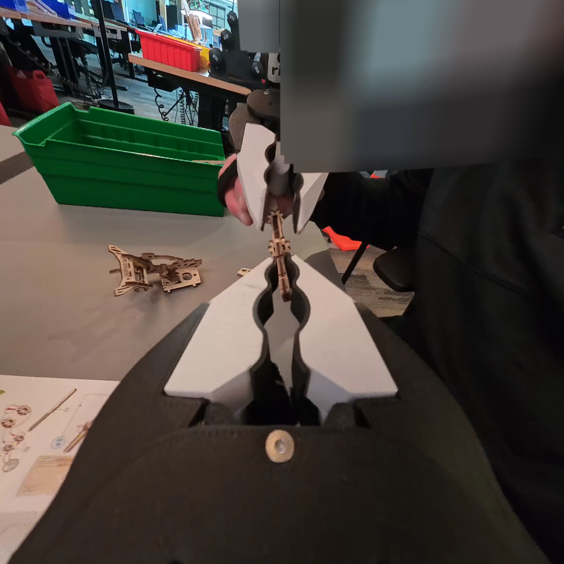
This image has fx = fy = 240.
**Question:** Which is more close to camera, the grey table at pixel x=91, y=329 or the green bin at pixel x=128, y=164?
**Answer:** Going with the grey table.

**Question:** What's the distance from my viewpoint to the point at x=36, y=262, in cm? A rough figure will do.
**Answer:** The camera is 29 cm from the point at x=36, y=262.

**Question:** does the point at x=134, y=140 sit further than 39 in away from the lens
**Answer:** no

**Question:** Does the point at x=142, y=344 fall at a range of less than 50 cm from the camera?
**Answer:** yes

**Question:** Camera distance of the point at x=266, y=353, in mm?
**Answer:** I'd say 74 mm.

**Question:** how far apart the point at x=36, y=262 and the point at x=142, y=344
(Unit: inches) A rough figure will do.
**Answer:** The distance is about 7 in.

